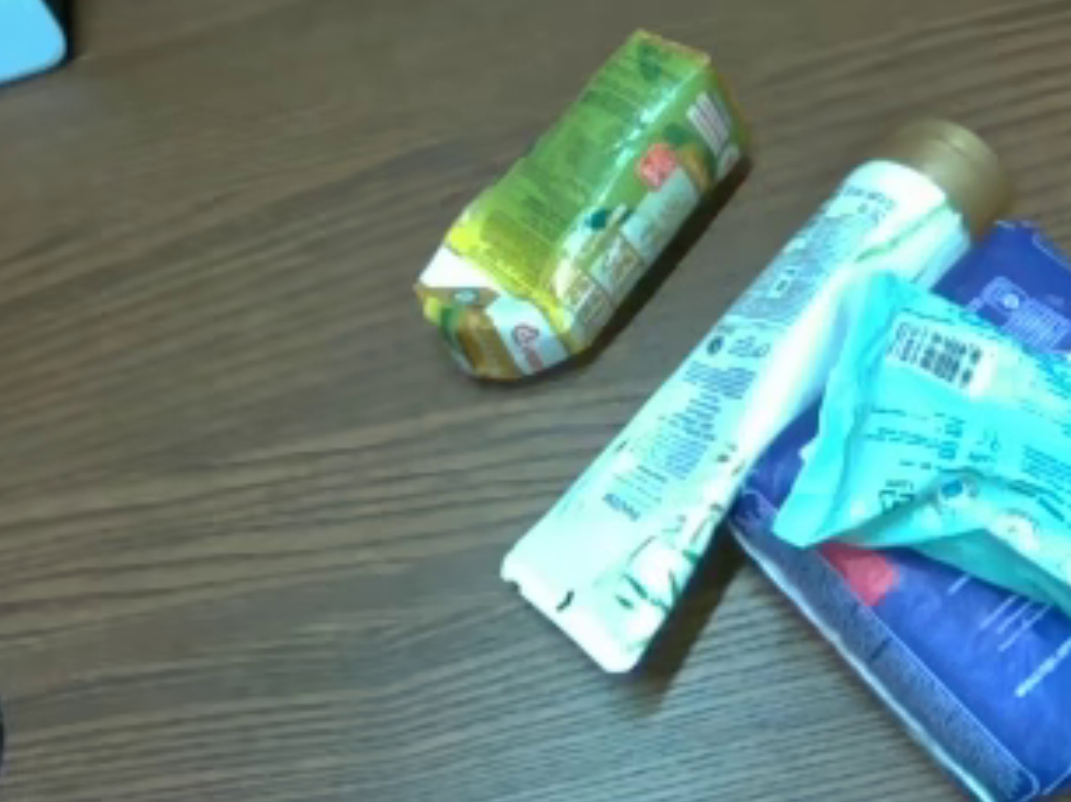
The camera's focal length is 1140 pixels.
From the image, the width of the packet @ [554, 243] is estimated at 5.9 cm.
The longest measurement of the packet @ [554, 243] is around 13.4 cm.
